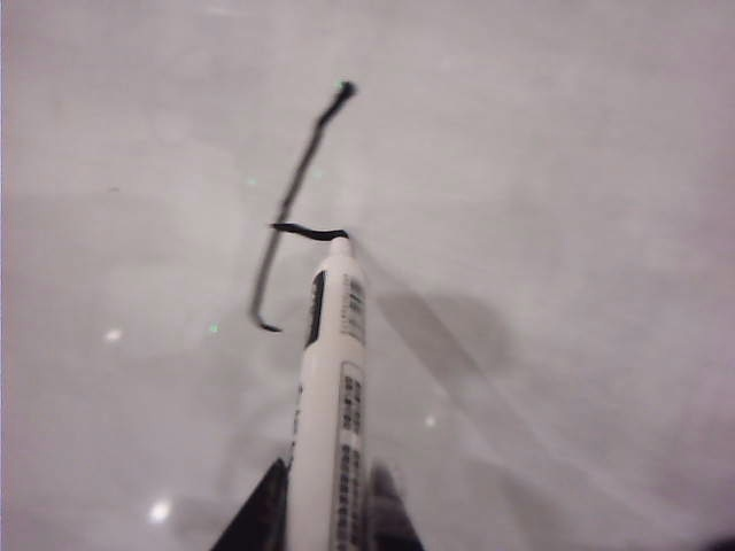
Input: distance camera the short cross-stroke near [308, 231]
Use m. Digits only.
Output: 0.167
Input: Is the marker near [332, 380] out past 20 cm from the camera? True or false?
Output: false
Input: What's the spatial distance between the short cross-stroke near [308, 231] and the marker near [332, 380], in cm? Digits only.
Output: 6.9
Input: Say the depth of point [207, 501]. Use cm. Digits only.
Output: 22.1
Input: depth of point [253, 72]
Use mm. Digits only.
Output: 155
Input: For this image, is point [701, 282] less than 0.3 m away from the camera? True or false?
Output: true
